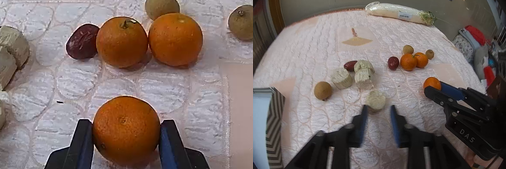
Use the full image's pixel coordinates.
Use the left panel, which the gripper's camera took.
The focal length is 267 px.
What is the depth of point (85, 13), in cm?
22.6
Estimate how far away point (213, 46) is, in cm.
17.5
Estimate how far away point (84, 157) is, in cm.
9.8
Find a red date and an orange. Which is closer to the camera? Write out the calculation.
Red date: at (83, 40), depth ~ 18.0 cm
Orange: at (126, 125), depth ~ 11.2 cm
Comparison: 11.2 < 18.0
Closer to the camera: orange
